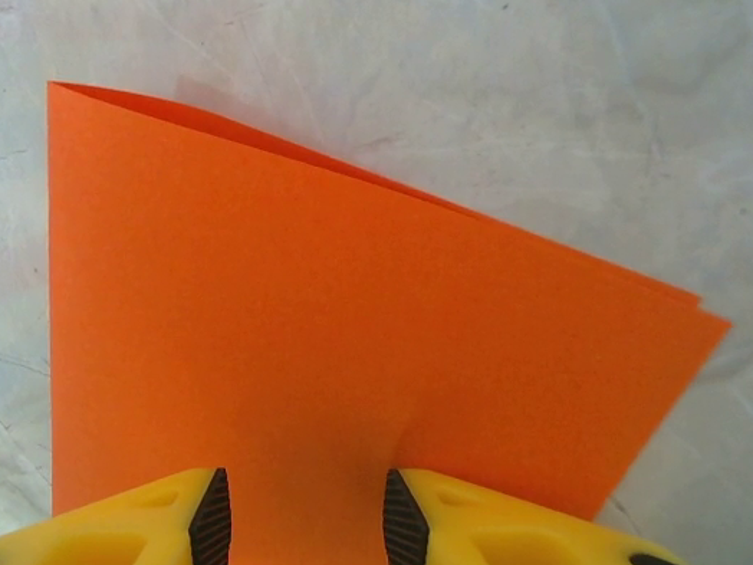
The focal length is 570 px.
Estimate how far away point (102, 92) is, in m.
0.094
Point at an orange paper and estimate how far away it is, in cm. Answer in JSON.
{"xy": [275, 314], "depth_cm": 8.7}
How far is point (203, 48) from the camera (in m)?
0.085
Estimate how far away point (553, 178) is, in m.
0.066
